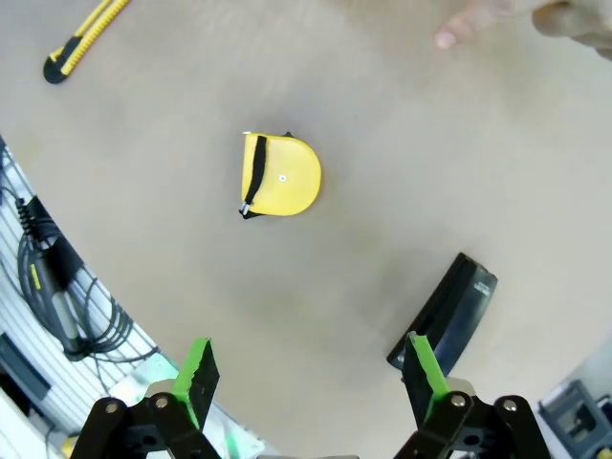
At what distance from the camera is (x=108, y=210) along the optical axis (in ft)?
0.913

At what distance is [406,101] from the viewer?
25.2cm

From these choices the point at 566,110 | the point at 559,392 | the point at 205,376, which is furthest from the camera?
the point at 559,392

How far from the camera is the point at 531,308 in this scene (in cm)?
29.1

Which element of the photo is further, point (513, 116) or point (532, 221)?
point (532, 221)

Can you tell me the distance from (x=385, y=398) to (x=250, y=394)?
0.442 ft

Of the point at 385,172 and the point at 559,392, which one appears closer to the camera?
the point at 385,172

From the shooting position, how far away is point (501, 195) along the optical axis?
267 millimetres

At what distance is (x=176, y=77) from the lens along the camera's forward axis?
0.825 ft

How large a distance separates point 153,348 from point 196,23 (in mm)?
438

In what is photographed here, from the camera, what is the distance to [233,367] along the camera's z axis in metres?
0.310

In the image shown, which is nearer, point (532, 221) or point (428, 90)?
point (428, 90)

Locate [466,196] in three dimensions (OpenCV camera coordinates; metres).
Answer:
(0.134, -0.035, 0.268)

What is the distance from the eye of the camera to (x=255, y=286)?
0.953ft

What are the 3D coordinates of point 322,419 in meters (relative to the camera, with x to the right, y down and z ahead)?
(0.017, 0.185, 0.324)

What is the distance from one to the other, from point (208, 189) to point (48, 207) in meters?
0.177

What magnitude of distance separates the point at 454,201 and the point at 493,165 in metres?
0.048

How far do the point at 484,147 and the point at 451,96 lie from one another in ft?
0.167

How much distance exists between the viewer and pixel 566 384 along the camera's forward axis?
1411 mm

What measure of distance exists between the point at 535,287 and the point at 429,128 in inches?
7.36

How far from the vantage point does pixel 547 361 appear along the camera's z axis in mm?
307

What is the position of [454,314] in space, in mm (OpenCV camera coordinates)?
(116, 59, 251)

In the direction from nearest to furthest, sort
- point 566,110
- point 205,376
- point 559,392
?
point 205,376
point 566,110
point 559,392
